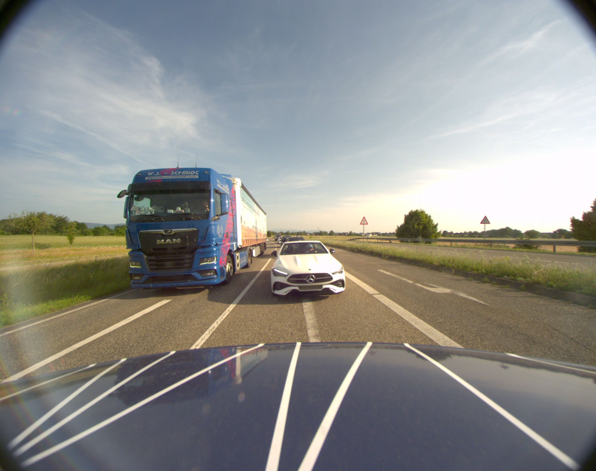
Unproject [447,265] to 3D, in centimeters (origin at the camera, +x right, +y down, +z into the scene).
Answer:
(585, 108, 823)

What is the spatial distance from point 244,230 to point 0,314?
6.95 meters

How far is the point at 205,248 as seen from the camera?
18.4ft

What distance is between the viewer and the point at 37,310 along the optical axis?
574cm

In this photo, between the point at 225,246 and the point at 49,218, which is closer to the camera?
the point at 225,246

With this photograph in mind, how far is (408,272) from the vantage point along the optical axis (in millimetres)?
8613

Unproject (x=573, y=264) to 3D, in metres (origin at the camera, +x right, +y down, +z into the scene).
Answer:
(12.09, 1.18, 9.22)

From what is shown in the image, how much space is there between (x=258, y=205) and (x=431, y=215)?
29.5 metres

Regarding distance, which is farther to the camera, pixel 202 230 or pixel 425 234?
pixel 425 234

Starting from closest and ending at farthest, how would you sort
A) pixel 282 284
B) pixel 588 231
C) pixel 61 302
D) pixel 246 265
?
pixel 282 284
pixel 61 302
pixel 246 265
pixel 588 231

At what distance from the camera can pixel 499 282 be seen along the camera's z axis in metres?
6.01

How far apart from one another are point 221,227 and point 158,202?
267 centimetres

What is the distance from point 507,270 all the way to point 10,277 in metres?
19.3

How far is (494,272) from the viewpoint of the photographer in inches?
270

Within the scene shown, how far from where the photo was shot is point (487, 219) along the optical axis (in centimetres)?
1836

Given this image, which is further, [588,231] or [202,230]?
[588,231]

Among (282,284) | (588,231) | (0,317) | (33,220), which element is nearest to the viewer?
(282,284)

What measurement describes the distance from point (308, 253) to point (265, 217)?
15.3 metres

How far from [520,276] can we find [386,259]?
660 centimetres

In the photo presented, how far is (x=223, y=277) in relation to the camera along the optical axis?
252 inches

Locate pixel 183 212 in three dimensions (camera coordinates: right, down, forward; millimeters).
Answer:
(-3897, -845, 7074)

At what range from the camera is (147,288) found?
219 inches

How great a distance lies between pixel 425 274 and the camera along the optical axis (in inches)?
322
